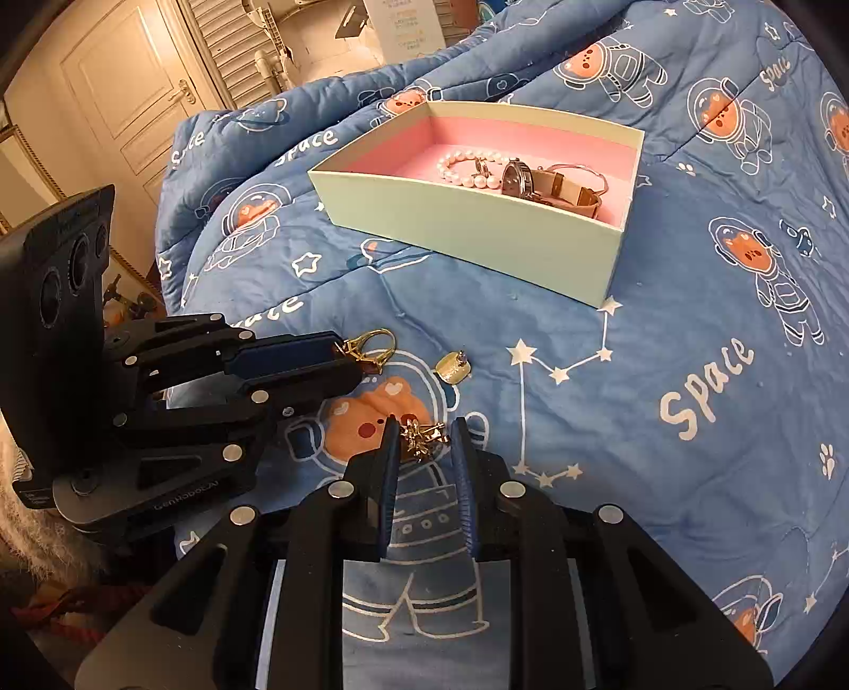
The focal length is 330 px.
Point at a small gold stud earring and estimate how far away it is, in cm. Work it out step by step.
Position in the image: (453, 365)
Endpoints: (439, 378), (467, 358)
Size in pixels = sqrt((467 - 439)**2 + (378 - 358)**2) = 34 px
Actual size ~ 1.5 cm
Distance = focal length * actual size / size in pixels = 330 * 1.5 / 34 = 14.6 cm
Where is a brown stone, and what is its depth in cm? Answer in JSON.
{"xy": [371, 344], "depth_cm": 15.9}
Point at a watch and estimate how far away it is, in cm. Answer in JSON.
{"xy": [522, 180], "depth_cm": 16.0}
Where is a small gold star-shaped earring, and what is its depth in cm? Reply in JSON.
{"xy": [421, 438], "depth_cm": 12.4}
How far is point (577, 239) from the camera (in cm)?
12.3
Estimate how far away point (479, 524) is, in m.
0.071
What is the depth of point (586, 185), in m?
0.205
